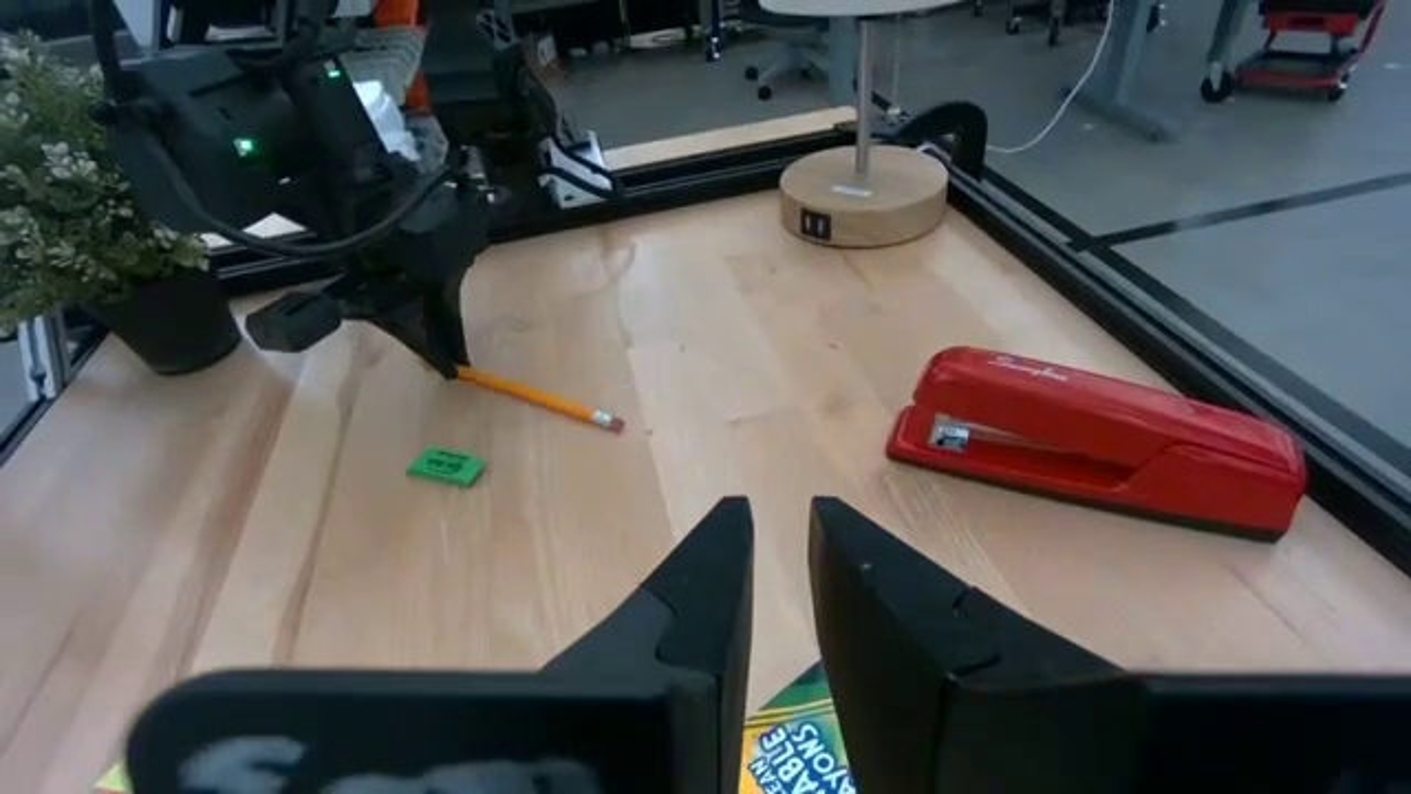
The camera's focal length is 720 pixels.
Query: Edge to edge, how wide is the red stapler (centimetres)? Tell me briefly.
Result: The true width of the red stapler is 6.2 centimetres.
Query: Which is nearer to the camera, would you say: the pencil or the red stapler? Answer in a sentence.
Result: In the comparison between the pencil and the red stapler, the closer to the camera is the red stapler.
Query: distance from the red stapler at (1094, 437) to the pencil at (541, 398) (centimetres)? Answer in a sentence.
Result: distance from the red stapler to the pencil is roughly 31.5 centimetres
